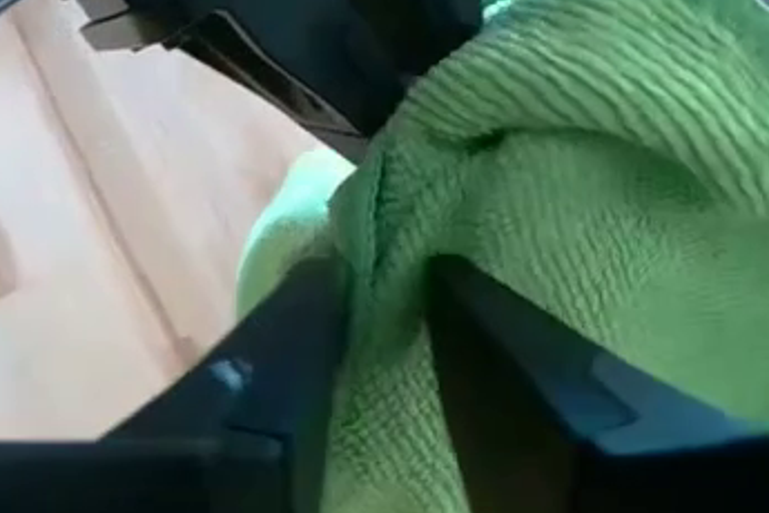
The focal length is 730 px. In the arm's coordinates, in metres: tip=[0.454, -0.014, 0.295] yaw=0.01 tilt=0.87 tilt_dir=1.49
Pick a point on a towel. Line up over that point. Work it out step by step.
Towel: at (388, 257)
Spot straight below the gripper: (398, 296)
Offset right in the image ≈ -0.002 m
Offset up in the image ≈ 0.006 m
Image right, in the arm's axes = (cos(yaw), sin(yaw)) = (cos(0.01), sin(0.01)) = (1.000, 0.010)
Image up, in the arm's axes = (-sin(yaw), cos(yaw)) = (-0.010, 1.000)
Move = offset right × image right + offset up × image up = -0.002 × (1.000, 0.010) + 0.006 × (-0.010, 1.000) = (-0.002, 0.006) m
New position = tip + move = (0.454, -0.014) + (-0.002, 0.006) = (0.452, -0.008) m
Length of the move = √((-0.002)² + 0.006²) = 0.006 m
Lined up already (within 0.02 m)? 0.006 < 0.02, so yes
